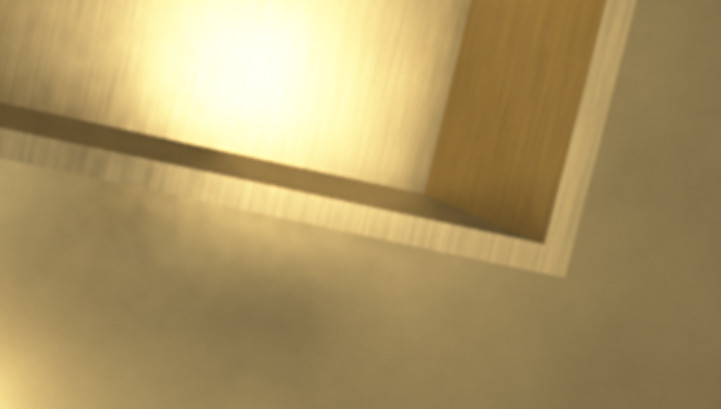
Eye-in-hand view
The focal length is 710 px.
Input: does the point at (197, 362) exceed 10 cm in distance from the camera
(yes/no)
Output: yes
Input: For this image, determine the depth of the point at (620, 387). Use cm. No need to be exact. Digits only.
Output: 29
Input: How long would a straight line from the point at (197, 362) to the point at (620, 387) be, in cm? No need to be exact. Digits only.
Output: 15
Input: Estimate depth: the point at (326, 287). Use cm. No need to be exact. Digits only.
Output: 25
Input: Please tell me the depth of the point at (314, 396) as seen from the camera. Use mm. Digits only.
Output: 258
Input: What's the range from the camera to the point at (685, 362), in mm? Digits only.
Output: 290
